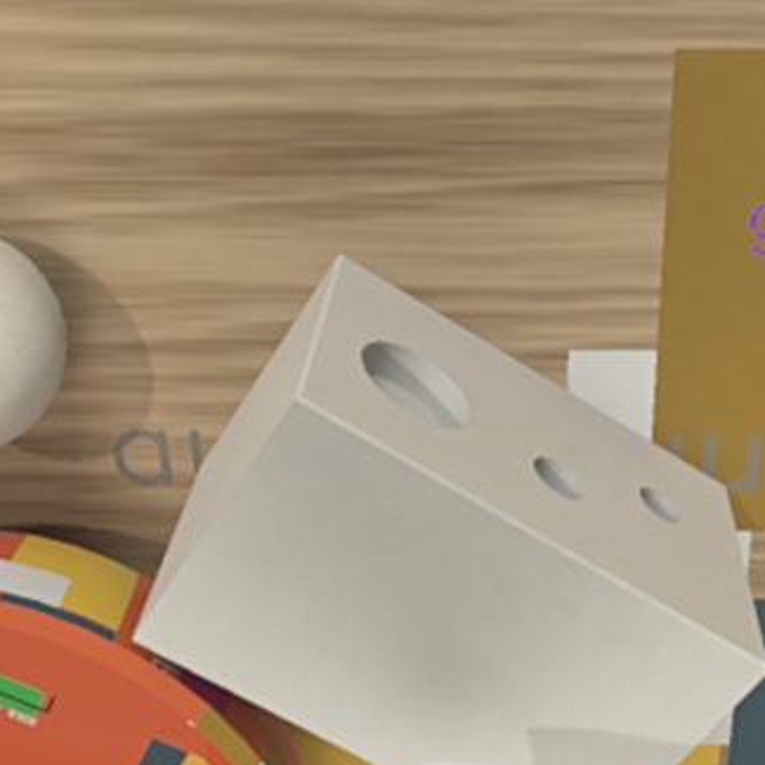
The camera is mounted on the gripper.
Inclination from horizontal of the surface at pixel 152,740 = 0 degrees
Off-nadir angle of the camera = 28 degrees
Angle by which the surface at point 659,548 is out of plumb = 0 degrees
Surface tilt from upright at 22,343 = 27 degrees
